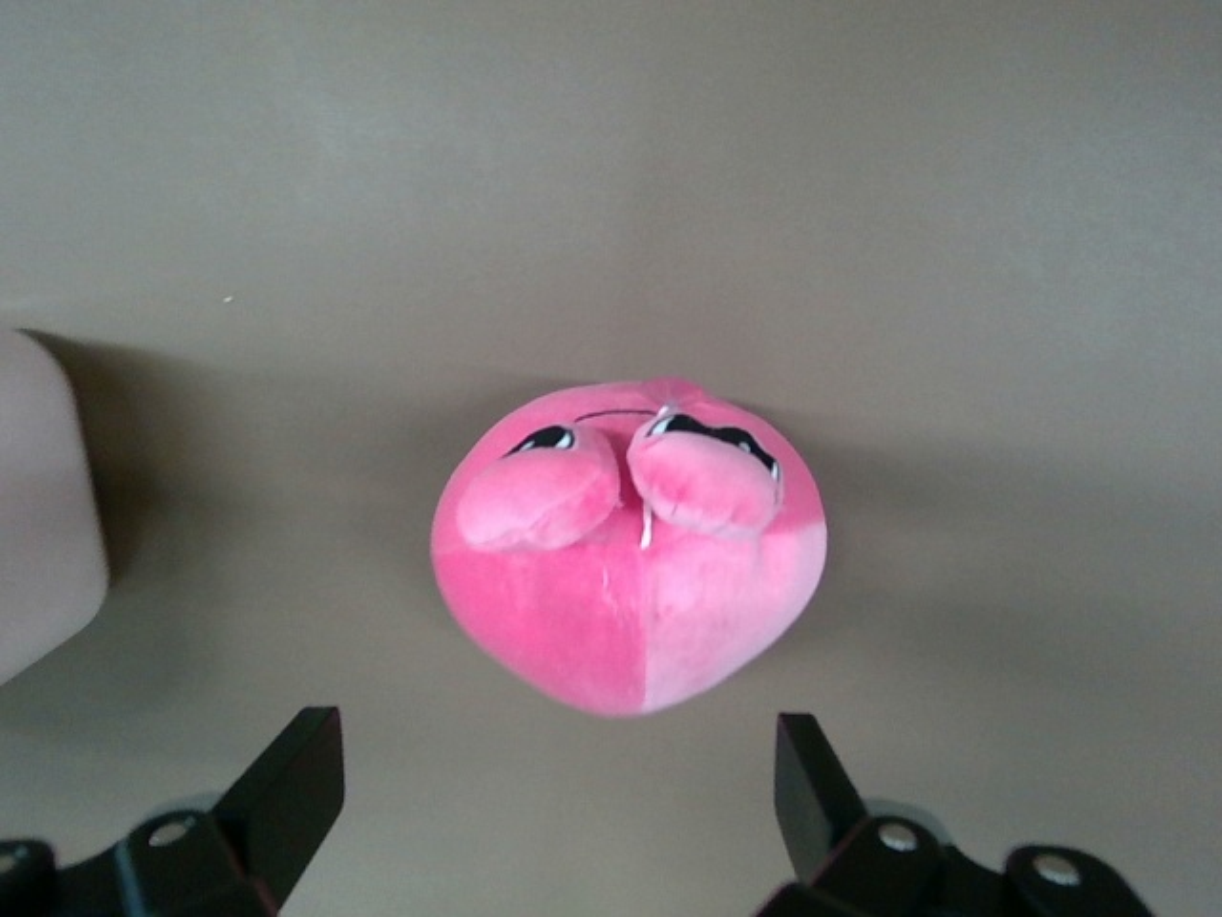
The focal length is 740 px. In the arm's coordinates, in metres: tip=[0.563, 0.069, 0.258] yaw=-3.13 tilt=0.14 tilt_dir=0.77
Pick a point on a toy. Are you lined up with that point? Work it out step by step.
Toy: pixel (631, 556)
Spot straight below the gripper: (616, 552)
Gap right in the picture ≈ 0.006 m
Gap up in the picture ≈ -0.001 m
Picture right, in the arm's axes = (cos(yaw), sin(yaw)) = (cos(-3.13), sin(-3.13)) = (-1.000, -0.012)
Picture up, in the arm's axes = (-sin(yaw), cos(yaw)) = (0.012, -1.000)
Move = gap right · picture right + gap up · picture up = 0.006 · (-1.000, -0.012) + (-0.001) · (0.012, -1.000) = (-0.006, 0.001) m
Target = tip + move = (0.563, 0.069) + (-0.006, 0.001) = (0.557, 0.070) m
Length of the move = √((-0.006)² + 0.001²) = 0.006 m
Lined up (within 0.02 m)? 0.006 < 0.02, so yes
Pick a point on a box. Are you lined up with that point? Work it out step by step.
Box: pixel (39, 514)
Spot straight below the gripper: (616, 552)
Gap right in the picture ≈ -0.321 m
Gap up in the picture ≈ -0.014 m (measured in the arm's xy plane; from this camera angle, the point appears above the landing spot)
Picture right, in the arm's axes = (cos(yaw), sin(yaw)) = (cos(-3.13), sin(-3.13)) = (-1.000, -0.012)
Picture up, in the arm's axes = (-sin(yaw), cos(yaw)) = (0.012, -1.000)
Move = gap right · picture right + gap up · picture up = -0.321 · (-1.000, -0.012) + (-0.014) · (0.012, -1.000) = (0.321, 0.018) m
Target = tip + move = (0.563, 0.069) + (0.321, 0.018) = (0.884, 0.087) m
Length of the move = √(0.321² + 0.018²) = 0.322 m
Lined up (within 0.02 m)? 0.322 ≥ 0.02, so no
